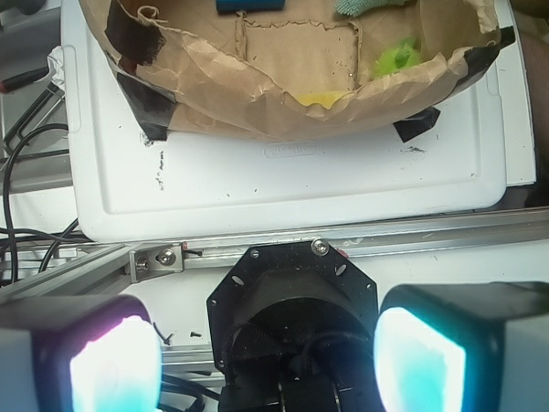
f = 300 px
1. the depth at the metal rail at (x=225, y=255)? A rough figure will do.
28 cm
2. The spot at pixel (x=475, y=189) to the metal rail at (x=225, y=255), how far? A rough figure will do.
25 cm
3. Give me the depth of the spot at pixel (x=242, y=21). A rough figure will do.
28 cm
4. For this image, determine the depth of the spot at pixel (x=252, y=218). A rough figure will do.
28 cm
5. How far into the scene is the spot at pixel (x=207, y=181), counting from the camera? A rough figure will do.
28 cm
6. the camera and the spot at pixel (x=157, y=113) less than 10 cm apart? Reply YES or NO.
NO
